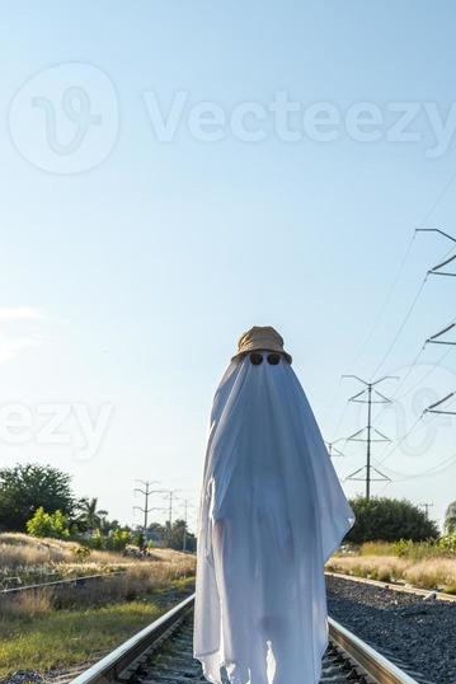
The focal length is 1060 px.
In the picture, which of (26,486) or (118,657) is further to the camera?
(26,486)

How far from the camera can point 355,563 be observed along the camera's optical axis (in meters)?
41.3

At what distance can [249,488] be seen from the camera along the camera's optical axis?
17.5ft

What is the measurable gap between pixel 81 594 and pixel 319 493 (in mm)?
13602

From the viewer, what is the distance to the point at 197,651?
17.8ft

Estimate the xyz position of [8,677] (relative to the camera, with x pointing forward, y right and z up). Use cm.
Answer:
(816, -170, -259)

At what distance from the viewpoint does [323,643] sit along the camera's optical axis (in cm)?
540

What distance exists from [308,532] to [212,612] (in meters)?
0.67

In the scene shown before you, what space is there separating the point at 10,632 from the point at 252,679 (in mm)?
7421

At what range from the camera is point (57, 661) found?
361 inches

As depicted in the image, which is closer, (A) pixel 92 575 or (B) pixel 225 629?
(B) pixel 225 629

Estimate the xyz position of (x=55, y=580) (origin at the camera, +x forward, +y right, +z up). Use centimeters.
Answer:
(2329, -379, -523)

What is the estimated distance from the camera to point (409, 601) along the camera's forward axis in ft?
61.9

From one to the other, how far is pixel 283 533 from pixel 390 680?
193 centimetres

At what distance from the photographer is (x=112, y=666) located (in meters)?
7.18

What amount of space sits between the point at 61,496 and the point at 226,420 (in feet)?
249

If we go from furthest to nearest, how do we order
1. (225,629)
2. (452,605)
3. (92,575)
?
1. (92,575)
2. (452,605)
3. (225,629)

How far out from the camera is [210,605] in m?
5.49

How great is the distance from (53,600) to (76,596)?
132 cm

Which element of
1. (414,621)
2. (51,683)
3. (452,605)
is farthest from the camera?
(452,605)

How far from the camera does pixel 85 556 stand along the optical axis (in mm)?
50595

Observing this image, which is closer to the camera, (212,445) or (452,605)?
(212,445)

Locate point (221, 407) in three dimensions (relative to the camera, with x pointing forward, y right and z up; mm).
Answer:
(5449, -32, -337)
